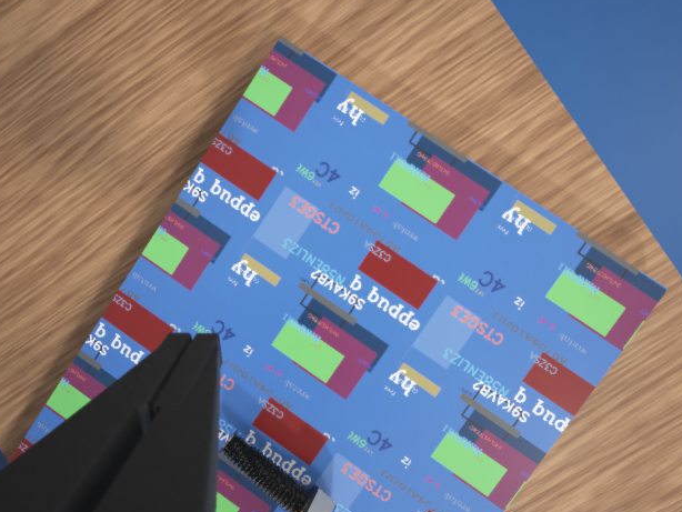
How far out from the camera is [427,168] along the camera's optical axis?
14.2cm

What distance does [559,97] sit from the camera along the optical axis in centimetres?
14.8

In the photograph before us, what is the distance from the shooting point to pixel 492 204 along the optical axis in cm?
14.0

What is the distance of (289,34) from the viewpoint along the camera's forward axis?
0.512 feet

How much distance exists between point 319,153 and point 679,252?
141 mm

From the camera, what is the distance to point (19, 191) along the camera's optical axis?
16.9 centimetres

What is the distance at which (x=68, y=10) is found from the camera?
16.4 cm

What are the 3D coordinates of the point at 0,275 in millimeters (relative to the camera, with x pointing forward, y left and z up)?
(171, 146, -9)

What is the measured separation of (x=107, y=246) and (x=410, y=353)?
131 mm

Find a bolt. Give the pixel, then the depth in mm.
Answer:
[283,490], 140 mm

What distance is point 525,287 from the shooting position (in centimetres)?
14.0

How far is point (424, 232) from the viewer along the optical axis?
14.3 centimetres

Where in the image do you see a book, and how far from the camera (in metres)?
(367, 318), 0.146 metres

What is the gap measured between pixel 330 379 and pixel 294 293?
35 mm

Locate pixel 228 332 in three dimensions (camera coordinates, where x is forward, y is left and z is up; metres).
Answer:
(0.151, 0.043, -0.029)
